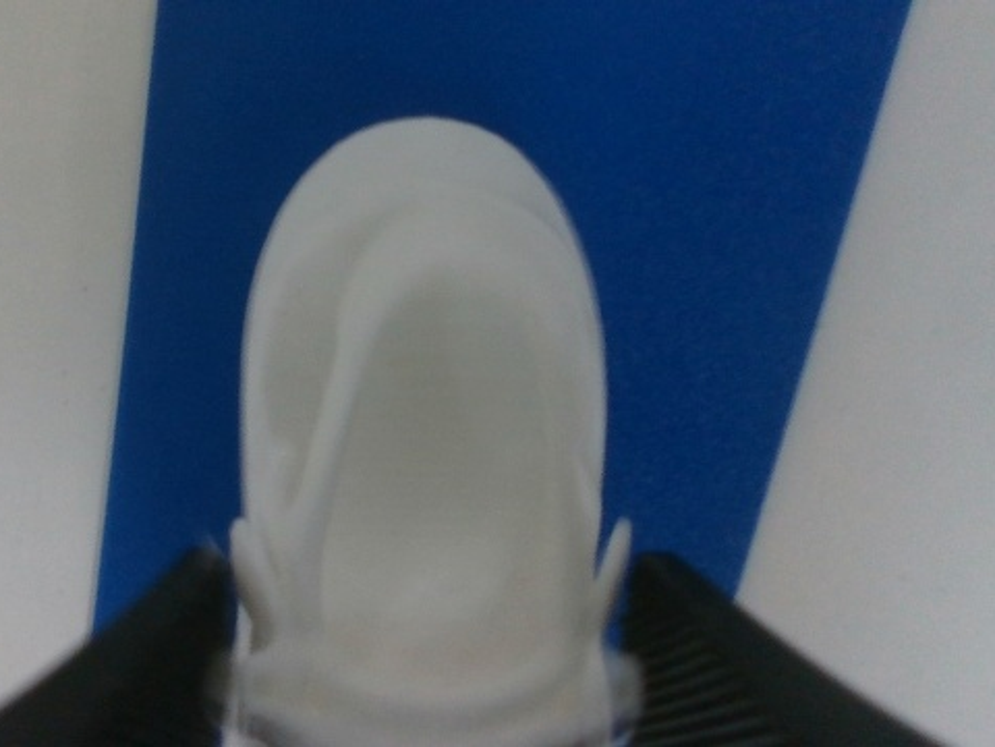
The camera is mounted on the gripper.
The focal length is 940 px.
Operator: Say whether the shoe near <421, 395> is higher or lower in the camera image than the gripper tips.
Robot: higher
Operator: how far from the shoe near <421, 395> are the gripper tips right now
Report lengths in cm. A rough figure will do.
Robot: 4
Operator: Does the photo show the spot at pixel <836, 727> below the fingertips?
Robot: yes
